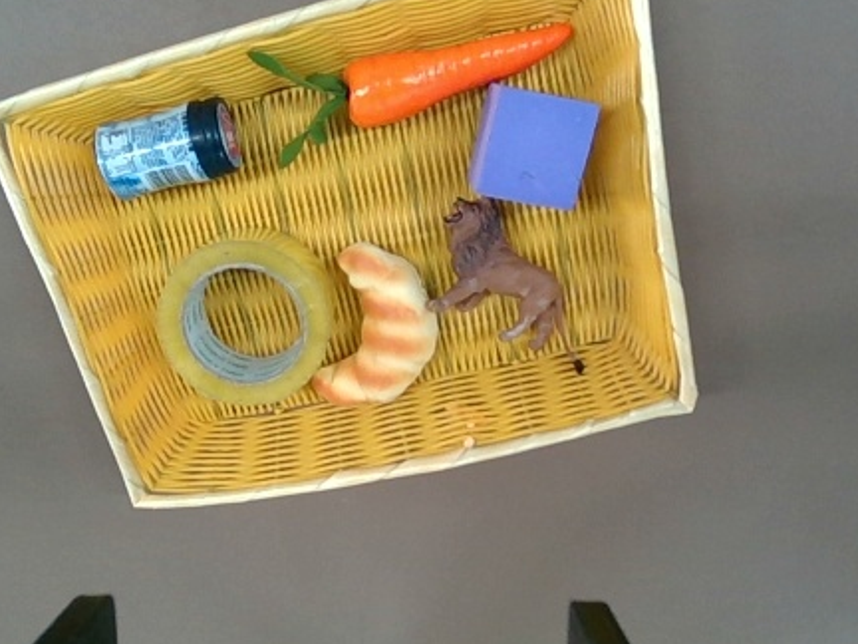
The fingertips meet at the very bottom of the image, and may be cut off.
Q1. Move the jaws to point at the purple block: how far each way?
A. 9.1 centimeters to the right, 14.2 centimeters up
B. 9.1 centimeters to the left, 14.2 centimeters down
C. 9.1 centimeters to the left, 14.2 centimeters up
D. 9.1 centimeters to the right, 14.2 centimeters down
A1. A

Q2. Does the yellow basket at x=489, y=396 appear on the right-hand side relative to the gripper?
A. No
B. Yes
A2. B

Q3. Up or down in my own frame, to aim at the toy carrot?
A. down
B. up
A3. B

Q4. Fingertips: closer than 80 centimeters to the tape at x=225, y=374?
A. No
B. Yes
A4. B

Q5. tcp to the toy carrot along the approach axis, how far
A. 31.4 centimeters
B. 98.7 centimeters
C. 55.7 centimeters
D. 17.7 centimeters
A5. A

